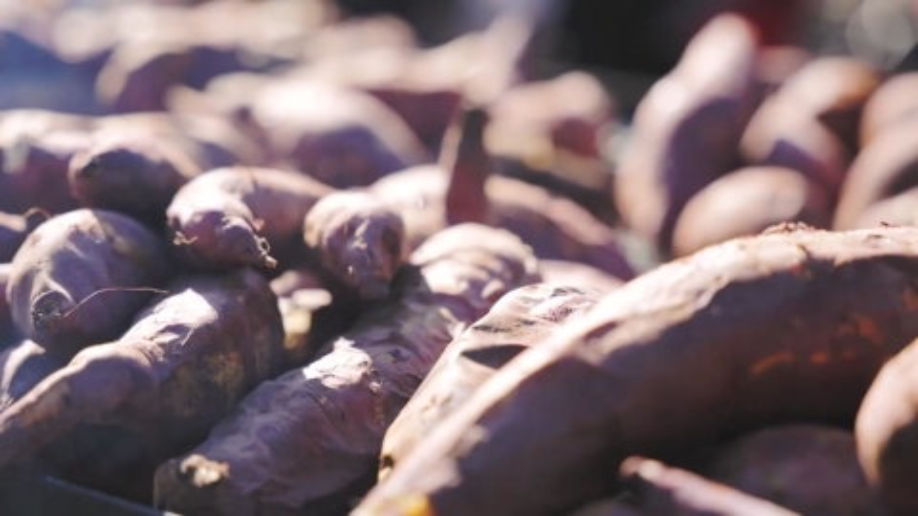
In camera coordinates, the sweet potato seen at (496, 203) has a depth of 0.884 m.
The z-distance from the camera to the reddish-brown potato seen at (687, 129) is 1.021 m.
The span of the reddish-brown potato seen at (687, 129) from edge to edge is 0.071 m.
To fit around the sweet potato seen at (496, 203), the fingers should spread 0.060 m.
